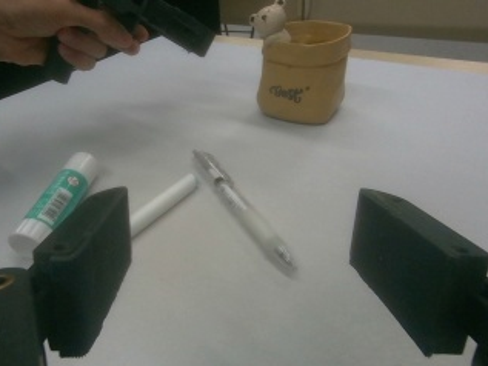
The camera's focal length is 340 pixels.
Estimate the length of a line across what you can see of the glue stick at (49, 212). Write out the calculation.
Real span ≈ 9.6 cm
Opposite edges: (17, 253), (94, 157)
Span in the image = √((94 − 17)² + (253 − 157)²) = 123 px
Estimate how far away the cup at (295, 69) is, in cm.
30.3
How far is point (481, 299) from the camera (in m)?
0.064
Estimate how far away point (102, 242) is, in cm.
7.7
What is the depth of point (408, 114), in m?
0.316
